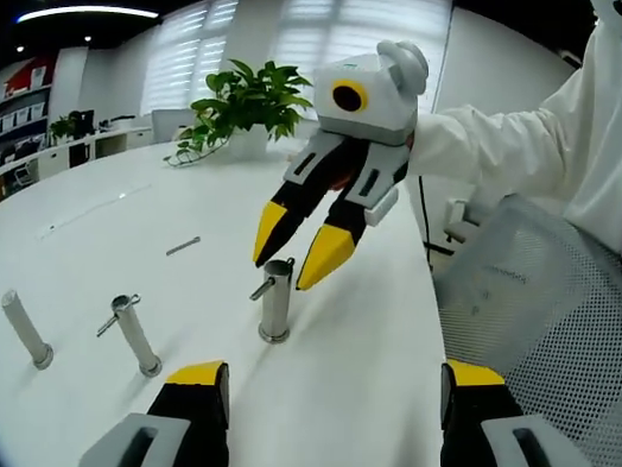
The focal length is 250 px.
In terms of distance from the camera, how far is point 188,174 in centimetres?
58.3

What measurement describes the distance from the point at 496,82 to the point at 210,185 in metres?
2.574

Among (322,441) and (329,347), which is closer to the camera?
(322,441)

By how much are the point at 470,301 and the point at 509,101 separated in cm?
252.6

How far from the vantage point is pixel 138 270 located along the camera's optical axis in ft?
0.742

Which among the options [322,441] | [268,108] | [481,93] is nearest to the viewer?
[322,441]

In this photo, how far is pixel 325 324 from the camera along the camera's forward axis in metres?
0.210

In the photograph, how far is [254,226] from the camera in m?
0.363

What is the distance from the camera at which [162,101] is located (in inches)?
109.90

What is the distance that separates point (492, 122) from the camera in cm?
20.5

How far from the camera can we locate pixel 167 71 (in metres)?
2.618

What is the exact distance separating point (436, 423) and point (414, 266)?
234mm

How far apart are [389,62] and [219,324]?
24.1 centimetres

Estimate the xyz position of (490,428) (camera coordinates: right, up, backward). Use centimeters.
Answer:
(5.4, -5.8, -4.4)

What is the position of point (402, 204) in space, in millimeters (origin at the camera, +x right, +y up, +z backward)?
(241, 78, -633)

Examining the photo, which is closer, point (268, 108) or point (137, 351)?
point (137, 351)

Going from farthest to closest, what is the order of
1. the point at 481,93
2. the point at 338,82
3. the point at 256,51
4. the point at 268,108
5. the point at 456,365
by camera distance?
the point at 256,51
the point at 481,93
the point at 268,108
the point at 338,82
the point at 456,365

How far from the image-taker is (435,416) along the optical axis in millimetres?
130

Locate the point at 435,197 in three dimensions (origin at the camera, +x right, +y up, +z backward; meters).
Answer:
(1.156, 0.356, -2.159)

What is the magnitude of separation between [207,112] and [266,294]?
0.778 meters

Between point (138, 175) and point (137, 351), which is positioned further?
point (138, 175)

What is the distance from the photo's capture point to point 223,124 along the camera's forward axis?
0.710 m

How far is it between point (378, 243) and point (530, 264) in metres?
0.232
